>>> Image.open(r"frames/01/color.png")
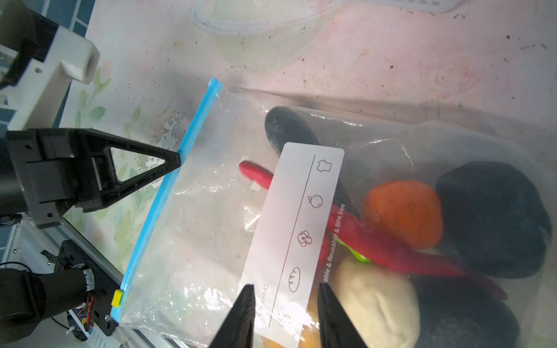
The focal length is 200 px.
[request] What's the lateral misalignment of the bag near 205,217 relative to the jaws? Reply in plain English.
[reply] Around 4.3 in to the left.
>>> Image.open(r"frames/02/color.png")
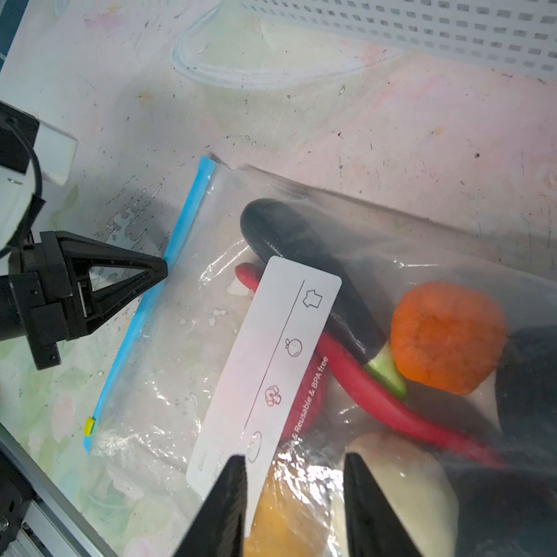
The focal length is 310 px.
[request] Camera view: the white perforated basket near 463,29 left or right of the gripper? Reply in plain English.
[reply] Right, I think.
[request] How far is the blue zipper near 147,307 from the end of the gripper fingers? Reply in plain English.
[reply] Estimated at 9.4 in.
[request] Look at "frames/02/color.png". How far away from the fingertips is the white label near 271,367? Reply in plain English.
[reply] That's about 3.2 in.
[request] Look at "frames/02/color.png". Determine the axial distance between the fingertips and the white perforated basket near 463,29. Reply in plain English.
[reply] I'd say 7.3 in.
